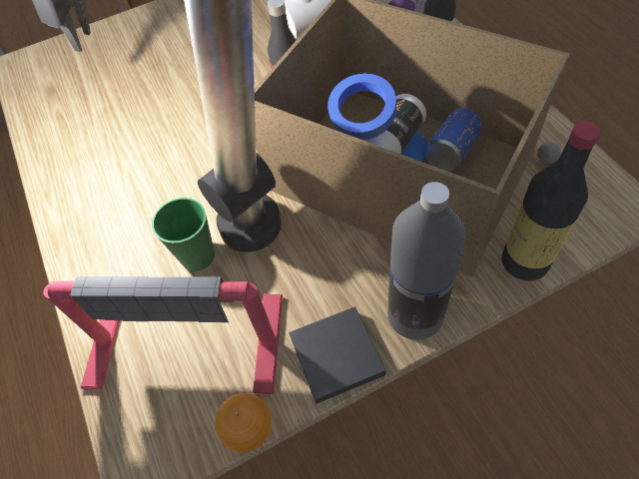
The depth at the point at (609, 48) is 211 cm.
The estimated distance from the bottle at (423, 263) to the cup at (183, 226) is 45 cm.
Straight-line distance, the point at (247, 199) to the point at (297, 322): 21 cm.
In the real scene, the point at (318, 98) and the point at (255, 31) are separated by 35 cm, point to point.
The bottle at (423, 263) appears at a camera distance of 64 cm.
The direct distance between the point at (297, 49) and the point at (232, 429) works out to 60 cm.
